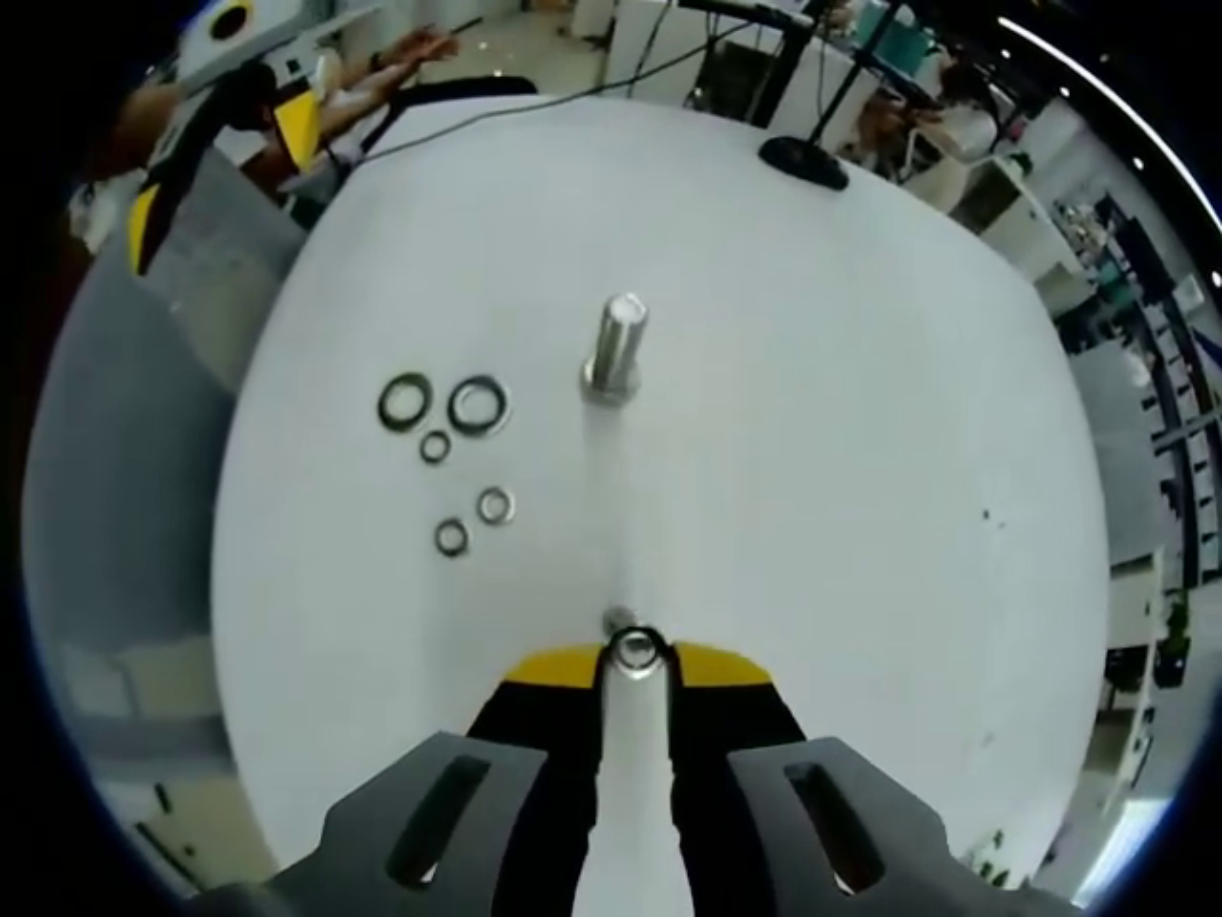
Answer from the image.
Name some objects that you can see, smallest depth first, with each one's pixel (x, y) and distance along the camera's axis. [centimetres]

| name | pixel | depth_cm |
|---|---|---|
| silver metal bolt | [611, 375] | 19.1 |
| black microphone stand | [797, 157] | 30.2 |

